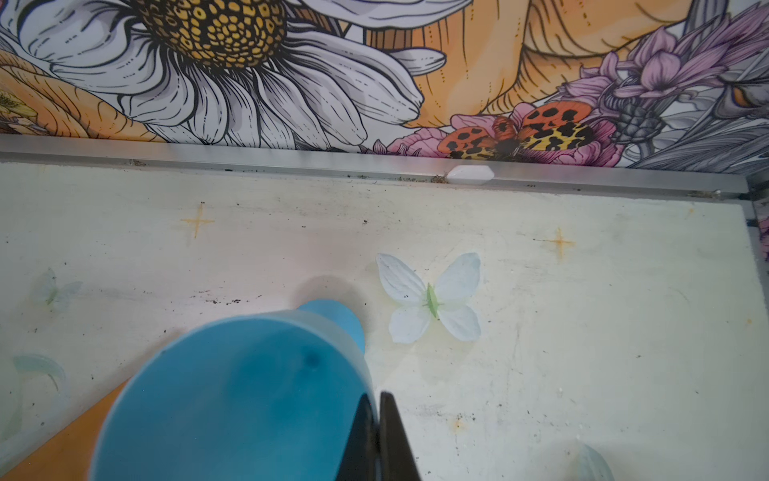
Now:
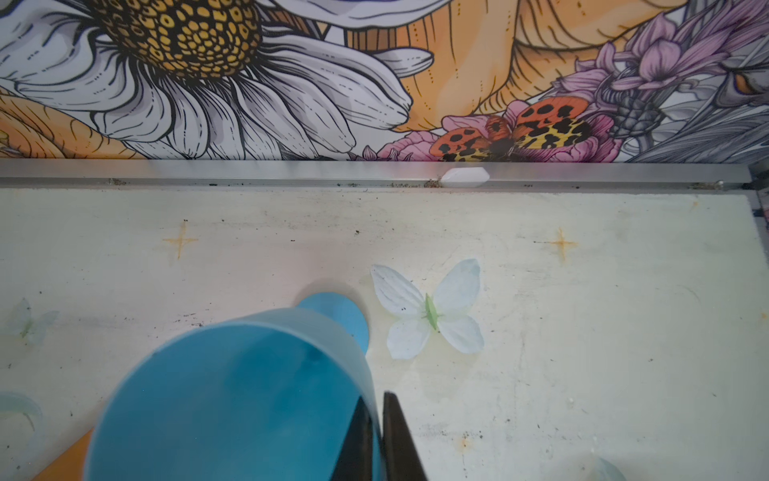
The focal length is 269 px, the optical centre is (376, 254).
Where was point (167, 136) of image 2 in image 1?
[188, 121]
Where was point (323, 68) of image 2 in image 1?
[341, 64]
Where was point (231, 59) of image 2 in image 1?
[255, 51]
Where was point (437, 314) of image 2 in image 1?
[438, 303]
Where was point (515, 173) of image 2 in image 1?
[519, 173]
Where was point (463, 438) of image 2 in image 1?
[457, 419]
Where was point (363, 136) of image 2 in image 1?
[374, 130]
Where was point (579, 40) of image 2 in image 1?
[584, 48]
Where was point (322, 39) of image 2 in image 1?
[342, 36]
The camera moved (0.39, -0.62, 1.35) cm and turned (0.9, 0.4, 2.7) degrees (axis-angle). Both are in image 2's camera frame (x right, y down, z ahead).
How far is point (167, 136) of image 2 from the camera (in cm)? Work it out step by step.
In image 1: (188, 121)
Lens distortion: small, but non-square pixels can throw off triangulation
Estimated depth ≈ 27.0 cm
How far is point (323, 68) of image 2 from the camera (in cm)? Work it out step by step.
In image 1: (341, 64)
Lens distortion: small, but non-square pixels can throw off triangulation
Estimated depth ≈ 19.6 cm
